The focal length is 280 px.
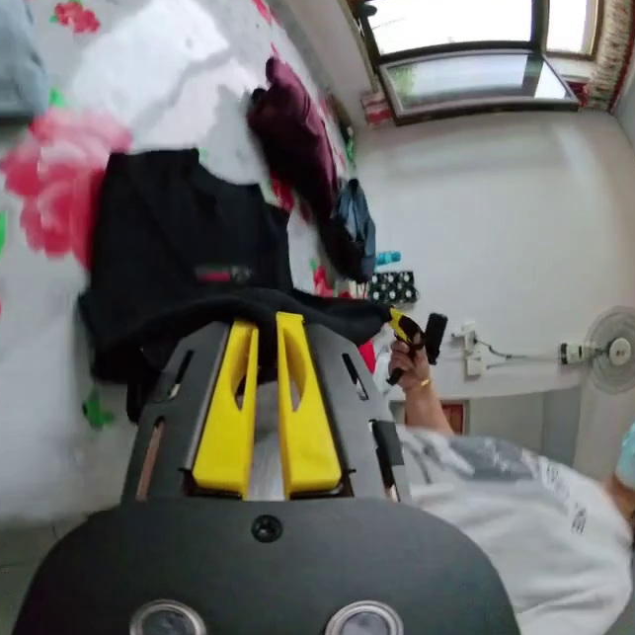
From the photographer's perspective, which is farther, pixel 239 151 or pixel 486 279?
pixel 486 279

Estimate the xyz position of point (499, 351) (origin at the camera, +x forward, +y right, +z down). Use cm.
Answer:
(149.1, 109.8, 19.9)

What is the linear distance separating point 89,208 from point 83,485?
0.277 metres

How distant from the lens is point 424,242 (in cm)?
175.0

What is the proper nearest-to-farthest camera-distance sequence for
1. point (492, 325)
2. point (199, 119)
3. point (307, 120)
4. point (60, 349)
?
1. point (60, 349)
2. point (199, 119)
3. point (307, 120)
4. point (492, 325)

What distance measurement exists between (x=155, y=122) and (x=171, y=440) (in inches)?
16.89

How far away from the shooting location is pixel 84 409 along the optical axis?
18.8cm

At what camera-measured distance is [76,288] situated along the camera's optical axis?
19.6 centimetres

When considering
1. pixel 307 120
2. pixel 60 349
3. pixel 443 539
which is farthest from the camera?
pixel 307 120

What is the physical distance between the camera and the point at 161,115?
30.2 cm

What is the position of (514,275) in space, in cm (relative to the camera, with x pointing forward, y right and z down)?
(149.3, 122.4, -25.1)

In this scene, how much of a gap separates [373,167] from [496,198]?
0.908 m

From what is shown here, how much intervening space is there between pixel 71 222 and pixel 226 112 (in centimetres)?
44.2

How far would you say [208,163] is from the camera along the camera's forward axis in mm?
402

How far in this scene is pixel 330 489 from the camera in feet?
0.208

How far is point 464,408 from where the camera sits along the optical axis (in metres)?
1.555

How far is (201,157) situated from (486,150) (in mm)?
2038

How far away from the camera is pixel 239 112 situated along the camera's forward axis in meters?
0.514

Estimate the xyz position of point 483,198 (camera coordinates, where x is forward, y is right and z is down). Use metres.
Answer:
(1.592, 1.124, -0.771)

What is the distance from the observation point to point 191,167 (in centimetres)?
31.5

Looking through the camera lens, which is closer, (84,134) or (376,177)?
(84,134)

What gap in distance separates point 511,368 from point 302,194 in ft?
5.027

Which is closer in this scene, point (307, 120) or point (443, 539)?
point (443, 539)
